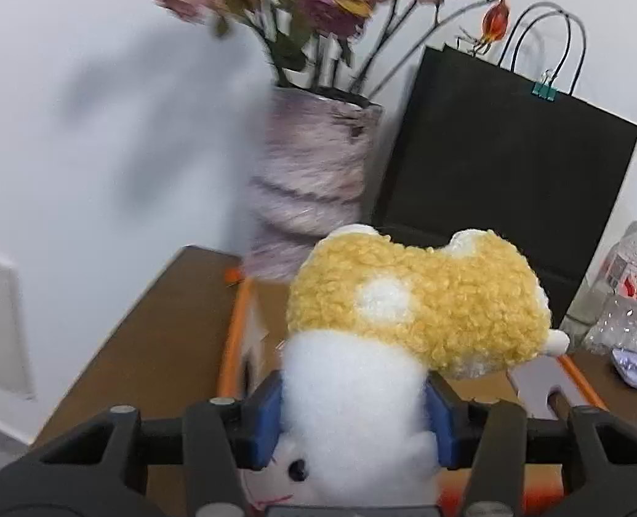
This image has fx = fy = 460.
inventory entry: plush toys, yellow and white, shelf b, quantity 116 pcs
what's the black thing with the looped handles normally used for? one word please carrying
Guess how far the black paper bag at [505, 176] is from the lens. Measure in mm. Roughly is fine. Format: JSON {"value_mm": 459}
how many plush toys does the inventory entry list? 116 pcs
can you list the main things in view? plush toy, black bag, vase of flowers, open box, gripper, clear plastic bottle
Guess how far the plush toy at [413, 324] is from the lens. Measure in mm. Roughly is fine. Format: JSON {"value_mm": 140}
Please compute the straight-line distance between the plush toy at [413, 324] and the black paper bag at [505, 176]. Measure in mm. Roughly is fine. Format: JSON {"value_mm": 378}
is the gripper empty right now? no, it's holding something
